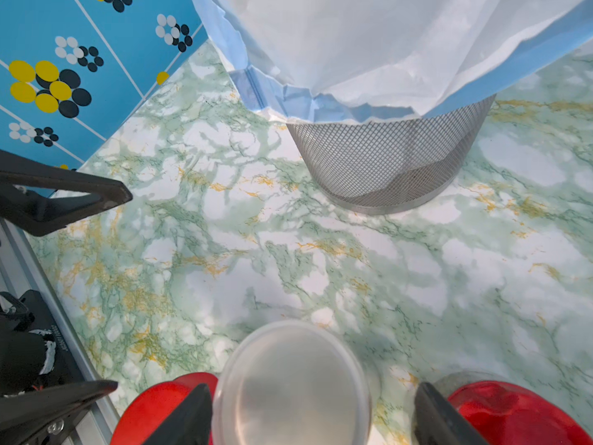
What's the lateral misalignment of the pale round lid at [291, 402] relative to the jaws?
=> Left 0.6 centimeters.
